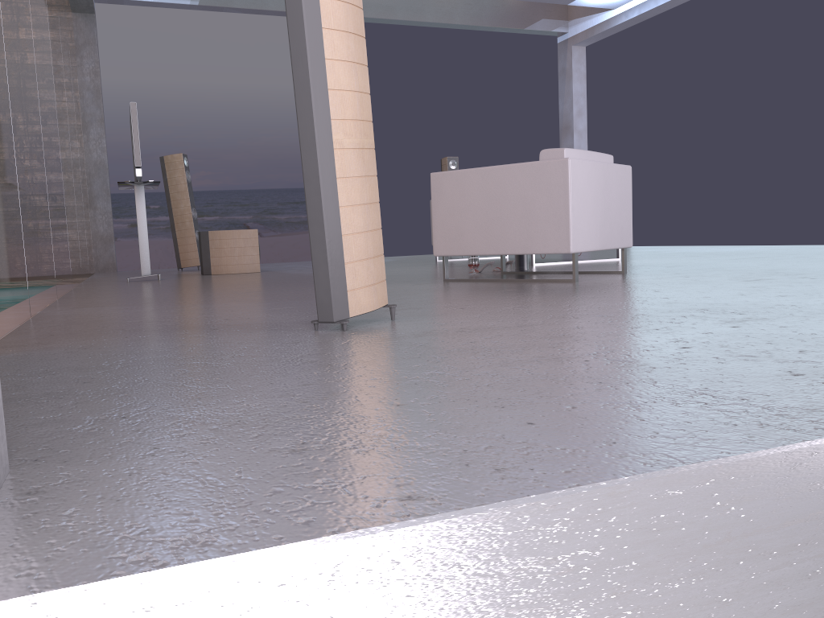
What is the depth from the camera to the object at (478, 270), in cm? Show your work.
Opposite edges: (468, 263), (494, 263)
Actual size across the view: about 20.5 cm
Size in the image = 494 - 468 = 26 px
Focal length: about 710 px
Distance = focal length * actual size / size in the image = 710 * 20.5 / 26 = 559.8 cm
